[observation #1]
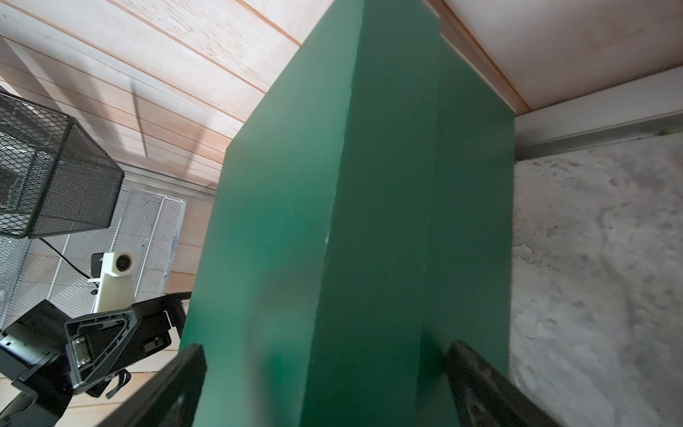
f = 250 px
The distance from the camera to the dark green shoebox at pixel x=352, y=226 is 8cm.
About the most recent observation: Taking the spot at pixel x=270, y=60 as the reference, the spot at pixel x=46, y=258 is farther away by 27cm.
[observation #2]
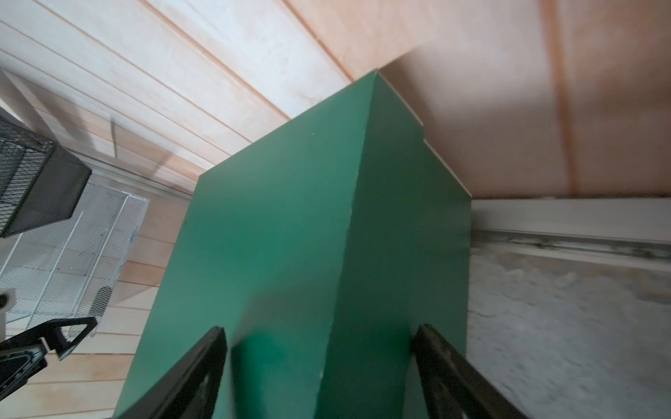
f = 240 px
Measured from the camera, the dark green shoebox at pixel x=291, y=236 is 10cm away.
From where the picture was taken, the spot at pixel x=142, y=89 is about 22cm away.
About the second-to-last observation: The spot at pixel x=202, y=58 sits 20cm from the camera.
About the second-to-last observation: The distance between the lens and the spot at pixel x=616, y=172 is 12cm.
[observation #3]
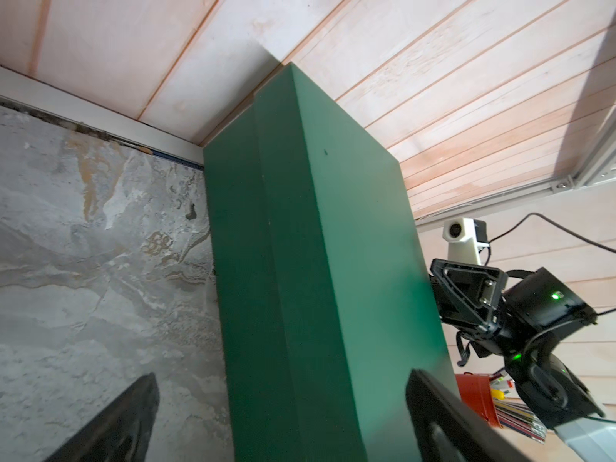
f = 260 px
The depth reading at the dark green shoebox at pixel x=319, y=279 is 16cm.
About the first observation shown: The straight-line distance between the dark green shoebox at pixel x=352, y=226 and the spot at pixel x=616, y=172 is 13cm.
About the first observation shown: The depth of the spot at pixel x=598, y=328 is 11cm.
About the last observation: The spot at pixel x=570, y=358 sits 64cm from the camera.
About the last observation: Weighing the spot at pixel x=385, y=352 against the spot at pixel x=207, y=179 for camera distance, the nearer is the spot at pixel x=385, y=352.
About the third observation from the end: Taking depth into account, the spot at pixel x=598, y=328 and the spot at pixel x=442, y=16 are 15cm apart.
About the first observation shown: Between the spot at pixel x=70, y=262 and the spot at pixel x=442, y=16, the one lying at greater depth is the spot at pixel x=70, y=262.
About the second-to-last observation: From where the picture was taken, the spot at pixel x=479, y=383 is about 6cm away.
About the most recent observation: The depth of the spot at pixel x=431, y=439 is 9cm.
